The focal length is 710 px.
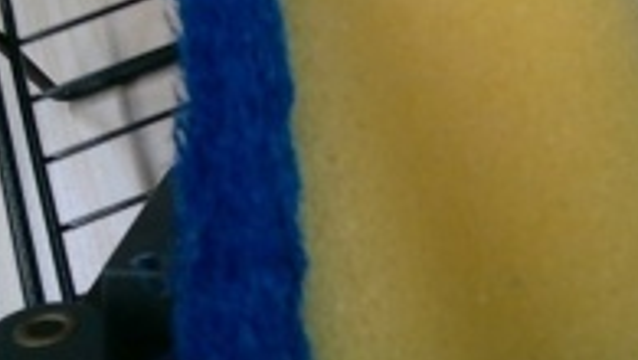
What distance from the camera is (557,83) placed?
0.05 m

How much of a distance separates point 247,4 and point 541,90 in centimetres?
2.2

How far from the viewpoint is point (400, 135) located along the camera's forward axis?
0.05m

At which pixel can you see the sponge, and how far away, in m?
(456,86), 0.049 m

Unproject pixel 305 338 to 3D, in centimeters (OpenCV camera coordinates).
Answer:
(-0.1, 1.0, 4.5)

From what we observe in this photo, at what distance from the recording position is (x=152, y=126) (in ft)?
0.69

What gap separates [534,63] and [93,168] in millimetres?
177

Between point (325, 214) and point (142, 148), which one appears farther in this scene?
point (142, 148)

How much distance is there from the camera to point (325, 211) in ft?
0.15

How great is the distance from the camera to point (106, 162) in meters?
0.21

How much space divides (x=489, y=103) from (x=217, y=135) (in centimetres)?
1.9

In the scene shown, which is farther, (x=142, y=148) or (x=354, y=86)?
(x=142, y=148)

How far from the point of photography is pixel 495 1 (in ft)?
0.17

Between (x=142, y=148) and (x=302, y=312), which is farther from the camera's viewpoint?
(x=142, y=148)

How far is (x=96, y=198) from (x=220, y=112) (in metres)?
0.17

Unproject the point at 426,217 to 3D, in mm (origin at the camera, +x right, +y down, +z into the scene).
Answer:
(7, 2, 47)

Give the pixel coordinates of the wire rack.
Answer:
(31,132)

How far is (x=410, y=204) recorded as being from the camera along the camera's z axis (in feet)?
0.15

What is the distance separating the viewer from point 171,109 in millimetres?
210
